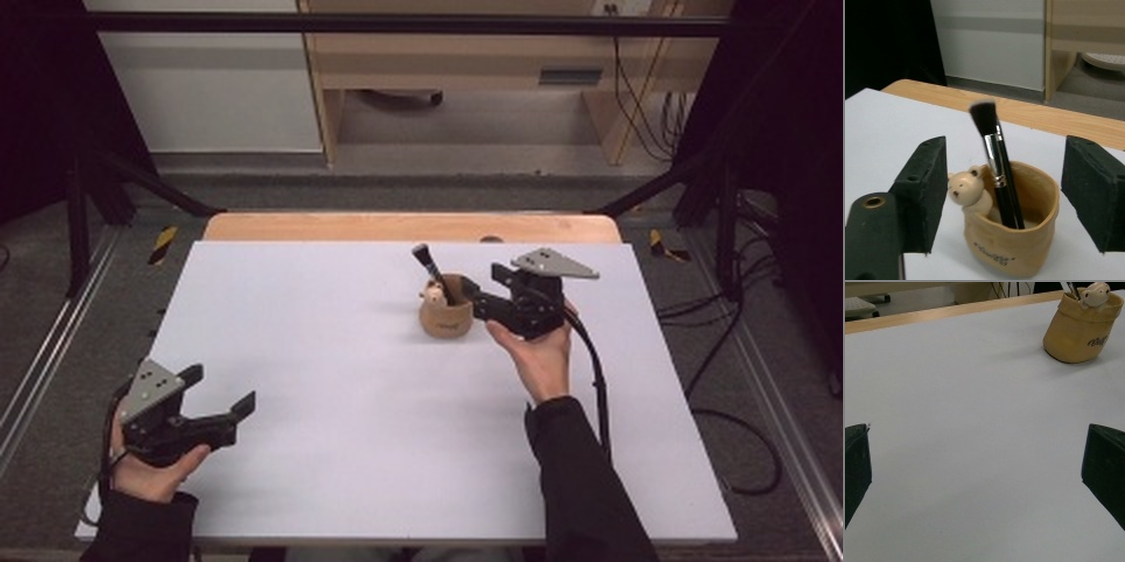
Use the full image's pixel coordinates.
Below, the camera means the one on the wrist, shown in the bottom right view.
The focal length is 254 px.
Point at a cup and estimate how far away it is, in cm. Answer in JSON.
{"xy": [1081, 331], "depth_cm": 32.0}
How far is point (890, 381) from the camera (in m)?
0.308
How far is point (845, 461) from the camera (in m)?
0.077
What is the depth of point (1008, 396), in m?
0.297
